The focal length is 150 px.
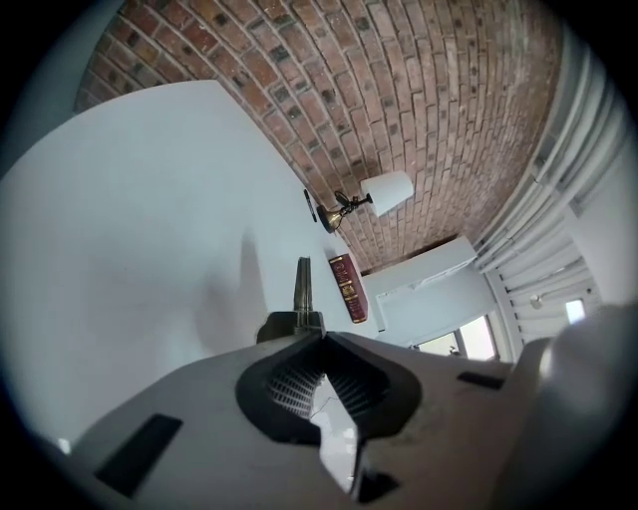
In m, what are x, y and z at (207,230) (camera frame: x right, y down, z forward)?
(-0.116, -0.026, 0.132)

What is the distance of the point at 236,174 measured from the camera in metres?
0.206

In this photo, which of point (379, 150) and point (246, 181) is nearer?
point (246, 181)

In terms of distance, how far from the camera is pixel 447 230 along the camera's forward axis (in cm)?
118.7

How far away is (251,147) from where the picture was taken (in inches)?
10.96

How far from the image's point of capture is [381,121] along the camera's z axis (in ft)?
1.270

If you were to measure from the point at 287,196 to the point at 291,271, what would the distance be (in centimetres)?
21.7

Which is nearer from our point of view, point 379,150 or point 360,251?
point 379,150

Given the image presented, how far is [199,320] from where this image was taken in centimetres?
9.6

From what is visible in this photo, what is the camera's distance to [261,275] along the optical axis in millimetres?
186

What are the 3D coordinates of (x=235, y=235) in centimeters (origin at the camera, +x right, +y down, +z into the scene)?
(-10.3, -2.4, 16.8)

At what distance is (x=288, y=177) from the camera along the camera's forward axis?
17.07 inches

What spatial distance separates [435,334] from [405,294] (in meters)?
0.840

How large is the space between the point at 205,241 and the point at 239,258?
43 mm

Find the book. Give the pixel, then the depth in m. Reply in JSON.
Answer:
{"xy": [348, 288], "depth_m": 0.444}

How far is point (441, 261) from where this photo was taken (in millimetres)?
1265

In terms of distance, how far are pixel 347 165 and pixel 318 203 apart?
21.5 cm

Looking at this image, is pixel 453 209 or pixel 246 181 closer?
pixel 246 181
